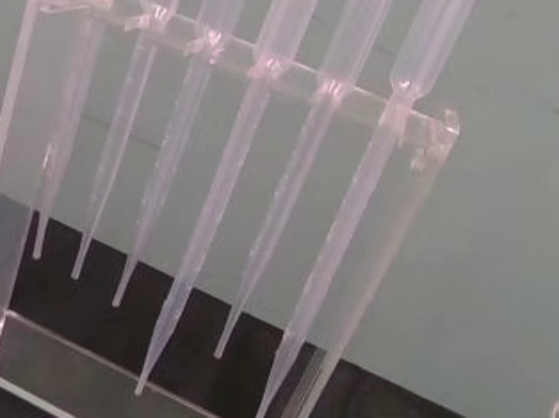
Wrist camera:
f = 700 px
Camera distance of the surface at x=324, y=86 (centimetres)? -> About 24.3 centimetres
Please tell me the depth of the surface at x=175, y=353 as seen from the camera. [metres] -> About 0.380 metres
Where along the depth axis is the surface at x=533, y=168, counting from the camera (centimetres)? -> About 63.7 centimetres
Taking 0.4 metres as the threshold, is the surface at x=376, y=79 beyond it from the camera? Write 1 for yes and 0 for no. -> 1
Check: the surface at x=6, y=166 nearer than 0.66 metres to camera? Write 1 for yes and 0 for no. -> 1
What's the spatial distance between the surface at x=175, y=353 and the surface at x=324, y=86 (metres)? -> About 0.196 metres
